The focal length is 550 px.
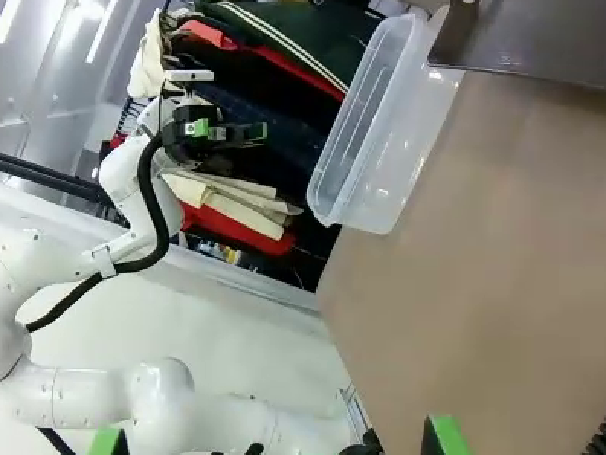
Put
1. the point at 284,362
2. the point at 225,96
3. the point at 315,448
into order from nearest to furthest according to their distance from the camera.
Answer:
the point at 315,448
the point at 225,96
the point at 284,362

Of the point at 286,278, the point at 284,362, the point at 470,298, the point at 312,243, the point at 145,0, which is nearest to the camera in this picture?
the point at 470,298

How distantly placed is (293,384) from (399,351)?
1.532 m

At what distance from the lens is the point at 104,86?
625.1cm

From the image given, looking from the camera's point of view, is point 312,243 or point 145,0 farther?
point 145,0

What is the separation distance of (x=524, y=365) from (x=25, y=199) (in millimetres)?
2214

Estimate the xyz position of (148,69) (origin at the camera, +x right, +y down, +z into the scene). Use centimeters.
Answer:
(-55.2, -58.4, 190.2)

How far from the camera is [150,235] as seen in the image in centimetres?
87.9

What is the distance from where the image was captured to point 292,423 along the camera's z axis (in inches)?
36.59

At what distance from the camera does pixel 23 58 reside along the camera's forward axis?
3446mm

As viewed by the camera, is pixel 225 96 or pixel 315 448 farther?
pixel 225 96

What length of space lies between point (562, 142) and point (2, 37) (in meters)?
3.407

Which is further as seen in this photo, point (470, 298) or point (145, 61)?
point (145, 61)

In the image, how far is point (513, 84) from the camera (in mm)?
609

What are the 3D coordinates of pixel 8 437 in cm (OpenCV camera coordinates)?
(-124.0, 86.9, 196.5)

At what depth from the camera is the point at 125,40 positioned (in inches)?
245.13

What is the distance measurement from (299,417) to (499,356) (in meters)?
0.563

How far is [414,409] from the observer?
56.1cm

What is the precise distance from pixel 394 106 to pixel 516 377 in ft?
1.356

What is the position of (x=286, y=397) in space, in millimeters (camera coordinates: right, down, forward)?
(-62, 670, 2099)

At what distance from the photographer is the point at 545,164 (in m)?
0.500

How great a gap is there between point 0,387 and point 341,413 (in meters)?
0.637

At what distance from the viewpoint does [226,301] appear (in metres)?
2.029
